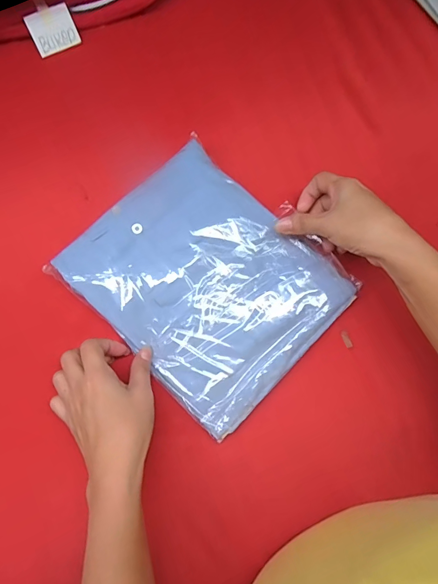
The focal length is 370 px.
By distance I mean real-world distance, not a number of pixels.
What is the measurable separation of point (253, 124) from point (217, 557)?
47.0 centimetres

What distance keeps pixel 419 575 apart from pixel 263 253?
277 mm

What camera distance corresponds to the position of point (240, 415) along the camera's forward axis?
35.5cm

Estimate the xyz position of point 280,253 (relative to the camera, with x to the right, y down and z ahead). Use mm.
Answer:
(64, -41, 388)

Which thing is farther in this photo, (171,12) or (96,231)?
(171,12)

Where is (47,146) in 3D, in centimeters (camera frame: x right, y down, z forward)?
(-20.4, -17.3, 43.5)

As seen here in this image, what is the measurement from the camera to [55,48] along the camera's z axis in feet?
1.512

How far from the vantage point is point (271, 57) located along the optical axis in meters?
0.475

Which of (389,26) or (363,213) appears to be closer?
(363,213)

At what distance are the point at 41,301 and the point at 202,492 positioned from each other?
0.262m

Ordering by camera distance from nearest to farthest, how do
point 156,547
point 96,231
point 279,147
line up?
point 156,547 → point 96,231 → point 279,147

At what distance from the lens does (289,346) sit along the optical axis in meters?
0.367

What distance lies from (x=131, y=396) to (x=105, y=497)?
77 mm

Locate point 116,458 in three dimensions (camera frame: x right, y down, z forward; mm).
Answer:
(-81, 132, 284)

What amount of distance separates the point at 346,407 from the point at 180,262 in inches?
8.87

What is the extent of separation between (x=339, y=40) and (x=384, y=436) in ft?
1.568

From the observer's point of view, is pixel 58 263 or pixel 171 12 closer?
pixel 58 263

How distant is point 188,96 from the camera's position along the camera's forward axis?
18.33 inches

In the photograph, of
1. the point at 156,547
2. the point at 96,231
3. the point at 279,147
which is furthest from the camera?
the point at 279,147

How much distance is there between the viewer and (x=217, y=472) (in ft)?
1.153

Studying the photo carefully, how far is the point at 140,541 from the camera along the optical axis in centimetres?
27.6

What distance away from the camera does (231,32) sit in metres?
0.481

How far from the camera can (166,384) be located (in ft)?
1.193
